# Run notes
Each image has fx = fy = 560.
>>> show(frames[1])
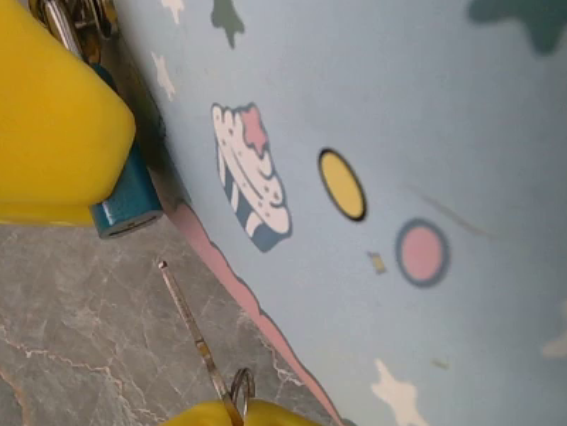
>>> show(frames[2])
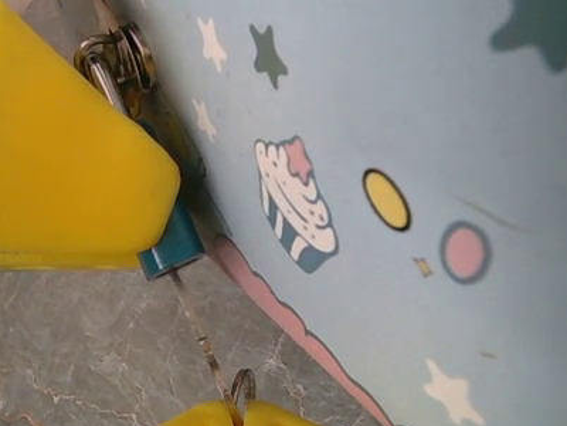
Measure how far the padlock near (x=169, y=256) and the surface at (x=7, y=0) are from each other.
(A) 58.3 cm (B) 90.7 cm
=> A
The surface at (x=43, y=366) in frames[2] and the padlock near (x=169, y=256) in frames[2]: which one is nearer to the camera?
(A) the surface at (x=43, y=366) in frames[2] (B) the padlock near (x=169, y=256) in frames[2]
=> B
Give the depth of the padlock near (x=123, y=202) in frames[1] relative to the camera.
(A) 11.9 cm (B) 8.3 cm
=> B
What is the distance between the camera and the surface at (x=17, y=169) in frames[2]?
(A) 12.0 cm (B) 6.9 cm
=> B
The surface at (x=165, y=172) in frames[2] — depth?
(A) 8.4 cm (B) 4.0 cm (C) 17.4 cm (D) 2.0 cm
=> A
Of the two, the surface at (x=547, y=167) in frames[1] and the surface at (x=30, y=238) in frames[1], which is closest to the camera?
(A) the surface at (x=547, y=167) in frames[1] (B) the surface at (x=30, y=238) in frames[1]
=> A
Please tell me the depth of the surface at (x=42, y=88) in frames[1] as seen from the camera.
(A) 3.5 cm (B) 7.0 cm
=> B
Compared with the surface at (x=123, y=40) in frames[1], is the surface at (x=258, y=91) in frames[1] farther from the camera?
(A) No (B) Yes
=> A
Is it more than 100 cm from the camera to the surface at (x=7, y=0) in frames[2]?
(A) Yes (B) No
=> B
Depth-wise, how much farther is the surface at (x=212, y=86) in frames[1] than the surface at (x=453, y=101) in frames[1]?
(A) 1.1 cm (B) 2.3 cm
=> B
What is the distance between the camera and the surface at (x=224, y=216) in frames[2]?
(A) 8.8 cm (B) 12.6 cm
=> A
